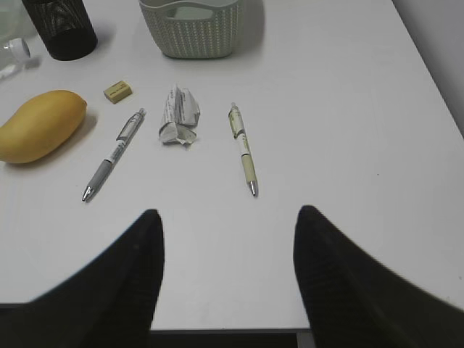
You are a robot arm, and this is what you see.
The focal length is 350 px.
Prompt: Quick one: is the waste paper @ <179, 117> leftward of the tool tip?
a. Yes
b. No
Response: a

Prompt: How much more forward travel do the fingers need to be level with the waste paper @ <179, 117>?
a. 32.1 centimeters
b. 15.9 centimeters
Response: a

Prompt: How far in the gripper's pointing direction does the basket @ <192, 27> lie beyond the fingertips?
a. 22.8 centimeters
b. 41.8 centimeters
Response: b

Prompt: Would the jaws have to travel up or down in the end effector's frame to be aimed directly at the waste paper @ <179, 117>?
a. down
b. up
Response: a

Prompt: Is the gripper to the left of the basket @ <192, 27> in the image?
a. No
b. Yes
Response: a

